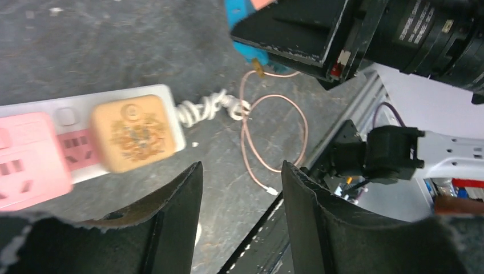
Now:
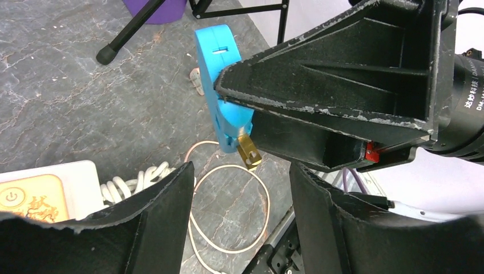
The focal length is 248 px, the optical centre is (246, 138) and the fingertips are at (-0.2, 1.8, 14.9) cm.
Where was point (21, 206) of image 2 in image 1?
[140, 120]
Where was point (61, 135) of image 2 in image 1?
[133, 59]
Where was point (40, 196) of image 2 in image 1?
[150, 113]
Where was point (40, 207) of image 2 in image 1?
[152, 122]
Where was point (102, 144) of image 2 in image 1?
[167, 69]
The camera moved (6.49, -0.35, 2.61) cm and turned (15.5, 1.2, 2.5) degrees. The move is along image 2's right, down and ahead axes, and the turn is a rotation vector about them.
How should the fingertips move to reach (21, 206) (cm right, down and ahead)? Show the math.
Same point in image 1: (140, 120)
Lens distortion: small
With the camera's turn undone = (140, 120) rotated by (-15.5, -1.2, -2.5) degrees = (132, 193)
Disparity in x = 132 - 21 = 111 px
Pixels from centre = 132 - 246 = -114 px
Depth = (focal length * move right - pixels from centre * move ahead) / disparity = (248 * 6.49 - (-114) * 2.61) / 111 = (1609.52 - (-297.54)) / 111 = 1907.06 / 111 = 17.2 cm
Right of the camera = (x - centre x) * depth / focal length = (21 - 246) * 17.2 / 248 = -15.6 cm
Down from the camera = (y - centre y) * depth / focal length = (206 - 138) * 17.2 / 248 = 4.7 cm
From the fingertips = (right, down, depth) - fingertips = (-15.6, 4.7, 17.2) - (-0.2, 1.8, 14.9) = (-15.4, 2.9, 2.3) cm
Between the fingers? no
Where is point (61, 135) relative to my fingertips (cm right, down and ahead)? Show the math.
Same point in image 1: (133, 59)
Lens distortion: small
With the camera's turn undone = (133, 59) rotated by (-15.5, -1.2, -2.5) degrees = (130, 133)
Disparity in x = 130 - 61 = 69 px
Pixels from centre = 130 - 246 = -116 px
Depth = (focal length * move right - pixels from centre * move ahead) / disparity = (248 * 6.49 - (-116) * 2.61) / 69 = (1609.52 - (-302.76)) / 69 = 1912.28 / 69 = 27.7 cm
Right of the camera = (x - centre x) * depth / focal length = (61 - 246) * 27.7 / 248 = -20.7 cm
Down from the camera = (y - centre y) * depth / focal length = (135 - 138) * 27.7 / 248 = -0.3 cm
From the fingertips = (right, down, depth) - fingertips = (-20.7, -0.3, 27.7) - (-0.2, 1.8, 14.9) = (-20.5, -2.1, 12.8) cm
Between the fingers? no
